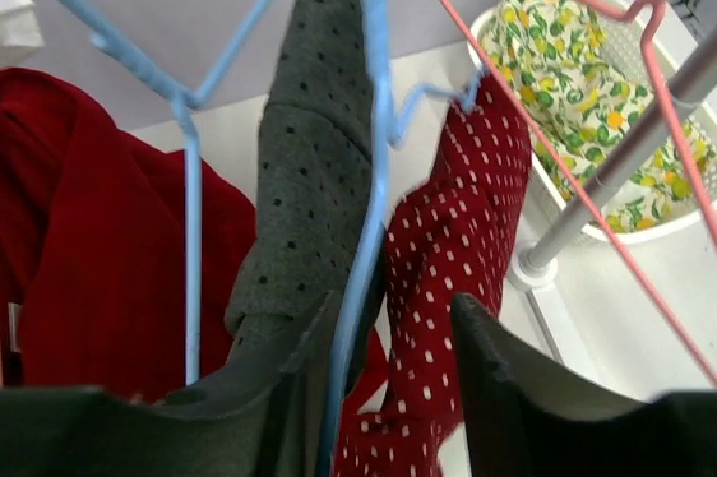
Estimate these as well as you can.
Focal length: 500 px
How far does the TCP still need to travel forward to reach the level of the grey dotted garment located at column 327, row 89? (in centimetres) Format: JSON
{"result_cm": 17.0}
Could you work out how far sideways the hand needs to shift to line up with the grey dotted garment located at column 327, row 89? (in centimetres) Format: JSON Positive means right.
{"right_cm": -4.6}
